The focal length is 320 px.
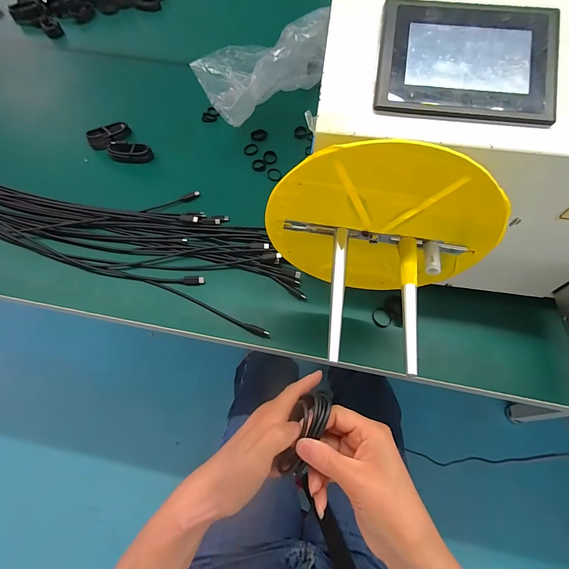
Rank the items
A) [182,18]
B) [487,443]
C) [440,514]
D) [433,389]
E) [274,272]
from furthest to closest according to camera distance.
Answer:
[440,514]
[433,389]
[487,443]
[182,18]
[274,272]

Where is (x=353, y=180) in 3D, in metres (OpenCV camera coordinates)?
(0.052, -0.080, 0.233)

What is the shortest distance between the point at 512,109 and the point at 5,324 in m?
1.523

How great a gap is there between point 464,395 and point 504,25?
3.848 ft

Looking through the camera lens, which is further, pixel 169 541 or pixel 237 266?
pixel 237 266

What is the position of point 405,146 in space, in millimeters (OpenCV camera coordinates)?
(80, -92, 203)

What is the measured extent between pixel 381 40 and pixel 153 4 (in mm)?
868

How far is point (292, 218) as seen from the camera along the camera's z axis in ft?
0.930

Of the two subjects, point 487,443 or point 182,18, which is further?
point 487,443

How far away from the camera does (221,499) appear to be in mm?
247

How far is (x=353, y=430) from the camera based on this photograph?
272 mm

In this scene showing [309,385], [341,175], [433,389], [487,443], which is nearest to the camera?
[341,175]

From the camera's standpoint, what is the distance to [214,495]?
0.249 meters

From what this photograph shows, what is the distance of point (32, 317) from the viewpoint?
1189 mm

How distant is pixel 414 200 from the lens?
0.788 feet

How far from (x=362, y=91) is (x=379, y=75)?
1.8 cm

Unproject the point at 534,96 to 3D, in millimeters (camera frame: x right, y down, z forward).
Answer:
(196, -149, 236)

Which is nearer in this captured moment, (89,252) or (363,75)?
(363,75)

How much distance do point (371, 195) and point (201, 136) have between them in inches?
18.15

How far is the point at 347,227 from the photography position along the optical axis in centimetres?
28.3

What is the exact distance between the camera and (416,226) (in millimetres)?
267

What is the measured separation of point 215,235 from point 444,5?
1.197 ft

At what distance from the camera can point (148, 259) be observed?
453mm
